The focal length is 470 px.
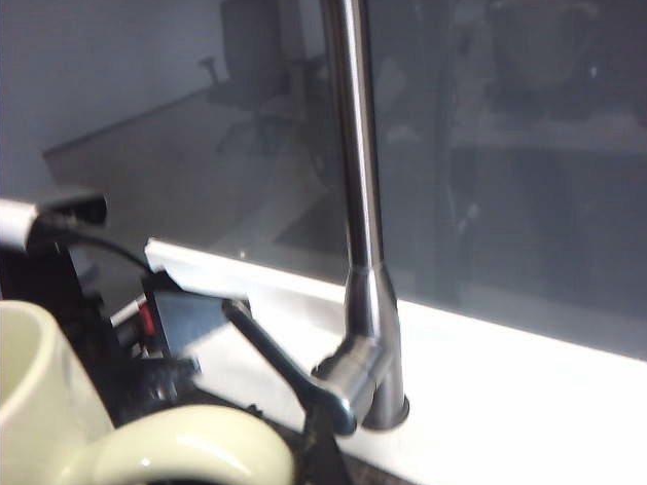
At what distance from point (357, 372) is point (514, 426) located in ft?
0.46

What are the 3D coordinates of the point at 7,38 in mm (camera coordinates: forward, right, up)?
(526, -353, 228)

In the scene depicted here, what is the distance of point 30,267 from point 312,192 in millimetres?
216

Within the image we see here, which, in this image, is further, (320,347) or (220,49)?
(320,347)

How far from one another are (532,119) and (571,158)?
35 mm

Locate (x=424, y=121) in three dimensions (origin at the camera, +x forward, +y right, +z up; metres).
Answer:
(0.326, 0.071, 0.085)

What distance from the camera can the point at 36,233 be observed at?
27.0cm

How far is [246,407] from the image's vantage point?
406 millimetres

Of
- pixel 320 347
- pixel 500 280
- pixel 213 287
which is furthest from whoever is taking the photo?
pixel 213 287

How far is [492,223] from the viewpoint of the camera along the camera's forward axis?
1.107ft

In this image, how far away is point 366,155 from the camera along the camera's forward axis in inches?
10.94

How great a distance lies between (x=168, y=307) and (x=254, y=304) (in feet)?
0.63

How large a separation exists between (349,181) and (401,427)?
0.21 metres

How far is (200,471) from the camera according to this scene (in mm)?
77

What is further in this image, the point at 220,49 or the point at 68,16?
the point at 68,16

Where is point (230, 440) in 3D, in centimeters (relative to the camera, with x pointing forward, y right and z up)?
(7.9, -1.5, -3.3)

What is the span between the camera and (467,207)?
1.119 ft

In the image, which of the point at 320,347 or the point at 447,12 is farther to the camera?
the point at 320,347

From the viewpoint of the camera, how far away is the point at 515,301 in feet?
1.18

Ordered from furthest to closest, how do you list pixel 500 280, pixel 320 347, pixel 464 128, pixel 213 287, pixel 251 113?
1. pixel 213 287
2. pixel 320 347
3. pixel 251 113
4. pixel 500 280
5. pixel 464 128

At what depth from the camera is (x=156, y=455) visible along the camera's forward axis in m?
0.08

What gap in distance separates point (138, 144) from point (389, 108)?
11.44 inches

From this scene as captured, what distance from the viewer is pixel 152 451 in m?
0.08
